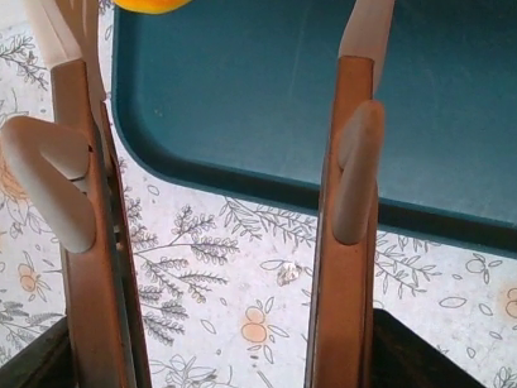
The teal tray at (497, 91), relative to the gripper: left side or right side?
Right.
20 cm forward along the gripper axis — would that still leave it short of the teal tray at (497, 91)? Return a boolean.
False
